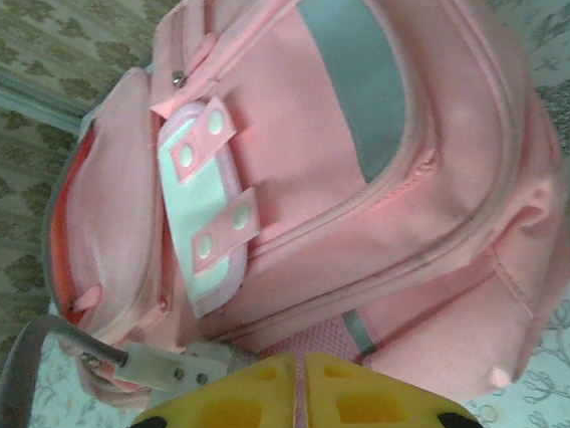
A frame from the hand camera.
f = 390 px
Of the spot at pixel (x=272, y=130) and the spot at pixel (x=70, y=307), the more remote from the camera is the spot at pixel (x=70, y=307).
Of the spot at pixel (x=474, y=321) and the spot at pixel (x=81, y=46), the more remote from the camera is the spot at pixel (x=81, y=46).
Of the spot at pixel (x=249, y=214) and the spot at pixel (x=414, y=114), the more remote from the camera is the spot at pixel (x=249, y=214).
